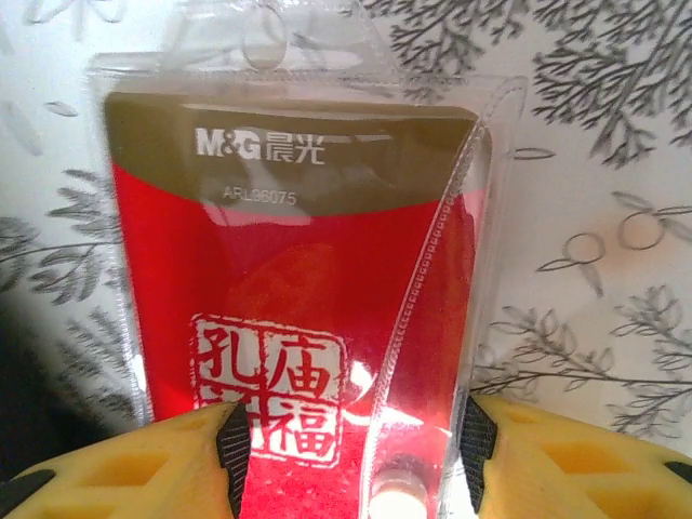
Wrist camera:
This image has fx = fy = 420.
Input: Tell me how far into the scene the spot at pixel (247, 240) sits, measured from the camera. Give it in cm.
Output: 7.9 centimetres, roughly.
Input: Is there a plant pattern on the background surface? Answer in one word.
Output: Yes
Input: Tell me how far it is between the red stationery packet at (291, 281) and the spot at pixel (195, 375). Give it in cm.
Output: approx 3.4 centimetres
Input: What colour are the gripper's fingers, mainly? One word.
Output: Yellow
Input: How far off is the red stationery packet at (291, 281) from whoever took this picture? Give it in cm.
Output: The camera is 8.0 centimetres from the red stationery packet at (291, 281).
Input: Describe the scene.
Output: A clear plastic package with a red and olive-brown insert lies on a pale surface printed with grey leaves and branches. The insert carries the M&G logo, the code ARL96075 and a stamp-like block of Chinese characters. Two yellow gripper fingers with dark ribbed pads reach in from the bottom corners.
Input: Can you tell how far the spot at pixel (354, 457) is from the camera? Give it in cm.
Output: Looks like 9.2 centimetres.
